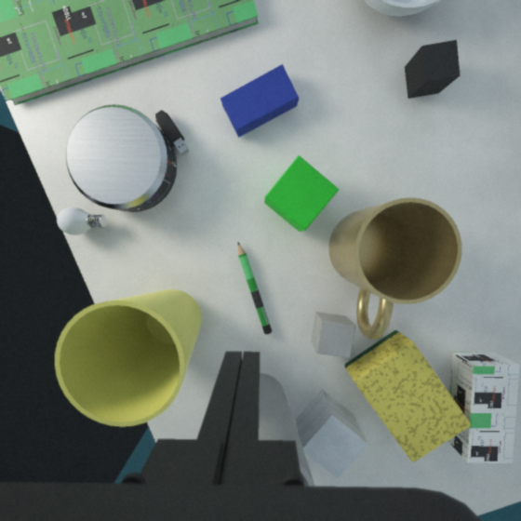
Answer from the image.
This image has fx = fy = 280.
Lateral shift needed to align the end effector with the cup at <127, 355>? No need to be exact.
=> left: 10 centimetres
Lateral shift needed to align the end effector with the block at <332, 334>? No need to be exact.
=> right: 7 centimetres
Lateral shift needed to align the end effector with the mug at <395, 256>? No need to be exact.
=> right: 14 centimetres
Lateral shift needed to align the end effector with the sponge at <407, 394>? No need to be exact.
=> right: 14 centimetres
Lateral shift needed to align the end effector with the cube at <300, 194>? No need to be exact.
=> right: 4 centimetres
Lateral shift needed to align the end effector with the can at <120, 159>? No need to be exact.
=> left: 11 centimetres
